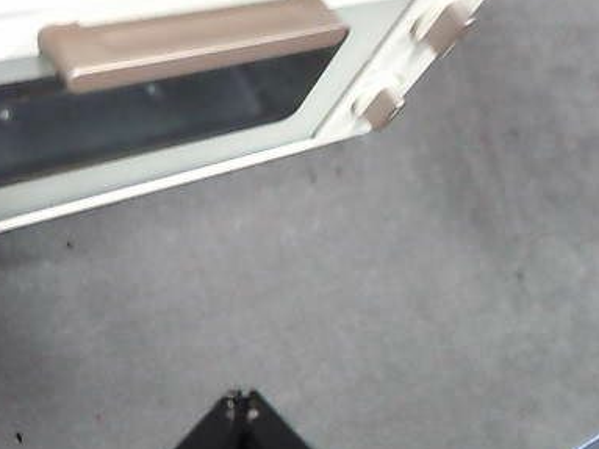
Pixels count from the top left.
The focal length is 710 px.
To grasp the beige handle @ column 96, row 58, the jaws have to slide left.
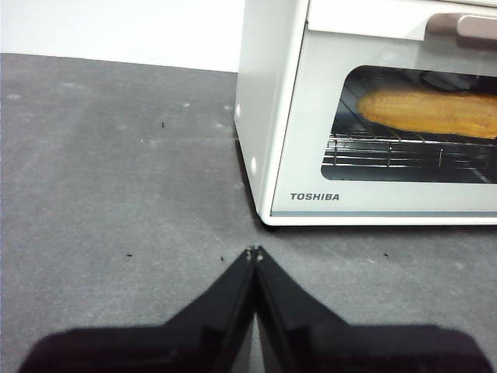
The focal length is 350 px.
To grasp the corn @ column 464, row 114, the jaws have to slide right.
